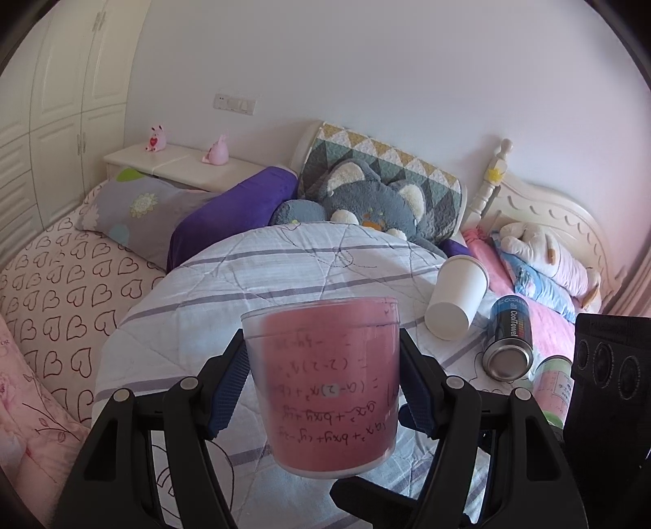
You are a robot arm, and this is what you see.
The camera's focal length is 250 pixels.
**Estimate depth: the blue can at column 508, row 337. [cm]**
Somewhere near 21 centimetres.

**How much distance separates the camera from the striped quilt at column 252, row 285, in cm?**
I'd estimate 23 centimetres.

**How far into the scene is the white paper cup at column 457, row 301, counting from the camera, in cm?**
Roughly 23 centimetres.

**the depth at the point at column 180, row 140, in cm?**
It's about 117 centimetres away.

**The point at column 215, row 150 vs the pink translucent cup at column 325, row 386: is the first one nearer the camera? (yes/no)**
no

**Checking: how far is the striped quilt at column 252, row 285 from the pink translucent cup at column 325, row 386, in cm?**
Around 17 centimetres, point to point.

